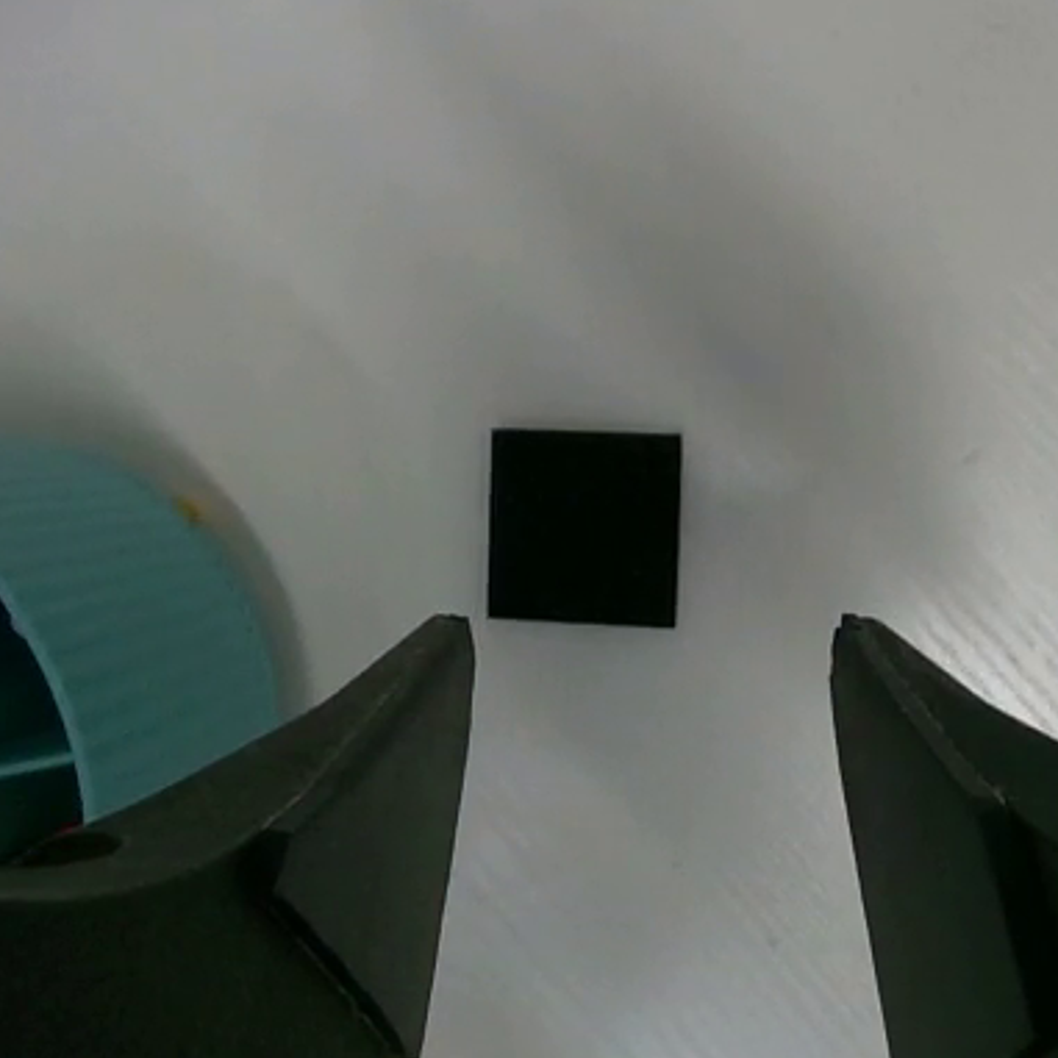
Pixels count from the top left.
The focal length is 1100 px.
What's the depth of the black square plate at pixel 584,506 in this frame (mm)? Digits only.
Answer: 272
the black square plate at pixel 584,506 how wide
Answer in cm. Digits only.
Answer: 4.7
